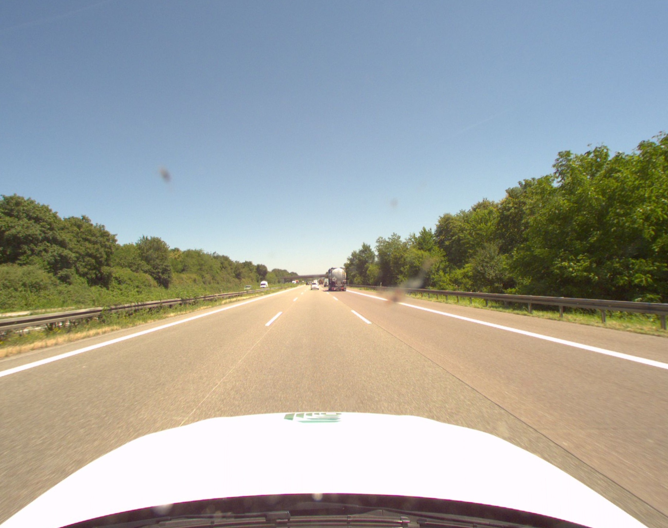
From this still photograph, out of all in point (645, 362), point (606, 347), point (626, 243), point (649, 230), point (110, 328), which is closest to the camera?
point (645, 362)

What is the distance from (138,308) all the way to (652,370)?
16897mm

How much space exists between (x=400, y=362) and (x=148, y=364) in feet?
15.8

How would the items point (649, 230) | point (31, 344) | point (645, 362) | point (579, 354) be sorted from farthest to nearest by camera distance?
1. point (649, 230)
2. point (31, 344)
3. point (579, 354)
4. point (645, 362)

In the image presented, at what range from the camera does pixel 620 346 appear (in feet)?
26.4

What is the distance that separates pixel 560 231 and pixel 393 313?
9889 millimetres

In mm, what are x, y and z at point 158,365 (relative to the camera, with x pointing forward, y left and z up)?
(6474, 3403, -1926)

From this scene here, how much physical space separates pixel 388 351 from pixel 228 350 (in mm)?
3521

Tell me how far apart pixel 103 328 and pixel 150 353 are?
6.04 meters

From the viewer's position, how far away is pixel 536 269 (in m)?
20.1

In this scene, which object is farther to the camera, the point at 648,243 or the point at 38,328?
the point at 648,243

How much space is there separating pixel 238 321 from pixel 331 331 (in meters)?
5.17

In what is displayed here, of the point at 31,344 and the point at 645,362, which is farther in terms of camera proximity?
the point at 31,344

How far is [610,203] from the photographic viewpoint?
55.9 feet

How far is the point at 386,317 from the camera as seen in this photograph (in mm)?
14534

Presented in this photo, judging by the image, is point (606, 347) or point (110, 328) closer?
point (606, 347)

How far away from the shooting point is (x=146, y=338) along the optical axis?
9.82 metres

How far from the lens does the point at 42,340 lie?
9485 millimetres

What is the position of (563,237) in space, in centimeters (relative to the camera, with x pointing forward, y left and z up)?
(1756, -1066, 117)

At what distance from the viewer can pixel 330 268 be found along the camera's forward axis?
64571mm

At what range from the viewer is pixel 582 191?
1672cm

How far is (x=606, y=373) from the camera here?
5.75m

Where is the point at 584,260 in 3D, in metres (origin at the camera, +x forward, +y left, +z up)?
(16.37, -10.83, 0.11)
